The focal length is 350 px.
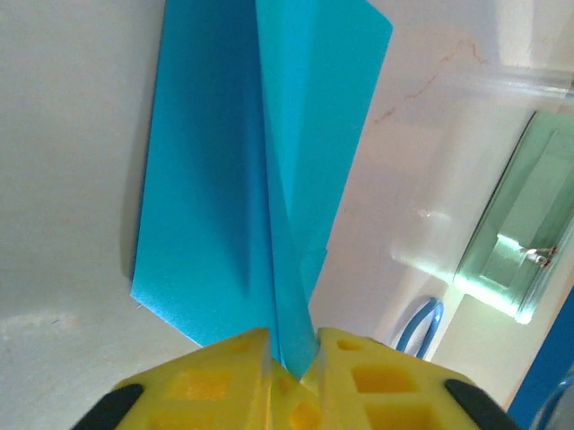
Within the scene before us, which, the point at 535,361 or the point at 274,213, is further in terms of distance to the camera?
the point at 535,361

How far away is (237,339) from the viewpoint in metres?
0.082

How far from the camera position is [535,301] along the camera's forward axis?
400mm

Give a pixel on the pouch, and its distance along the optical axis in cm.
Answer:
(525, 242), 39.7 cm

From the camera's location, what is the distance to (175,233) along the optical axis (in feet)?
0.330

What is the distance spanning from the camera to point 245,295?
0.129 metres

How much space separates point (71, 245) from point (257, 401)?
0.185 feet

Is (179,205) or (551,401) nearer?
(179,205)

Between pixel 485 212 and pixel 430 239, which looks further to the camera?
pixel 485 212

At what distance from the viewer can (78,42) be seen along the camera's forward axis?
0.227 ft

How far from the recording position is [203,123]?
0.095 metres

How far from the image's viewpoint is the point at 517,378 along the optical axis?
22.44 inches

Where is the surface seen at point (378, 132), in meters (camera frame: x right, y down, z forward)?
(0.044, -0.040, 0.170)

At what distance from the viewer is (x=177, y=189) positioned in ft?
0.316

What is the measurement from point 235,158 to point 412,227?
19.0cm

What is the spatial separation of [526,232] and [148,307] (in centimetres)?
43.1

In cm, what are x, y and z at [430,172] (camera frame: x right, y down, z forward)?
(10.0, -2.9, 24.5)

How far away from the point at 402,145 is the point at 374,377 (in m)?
0.150
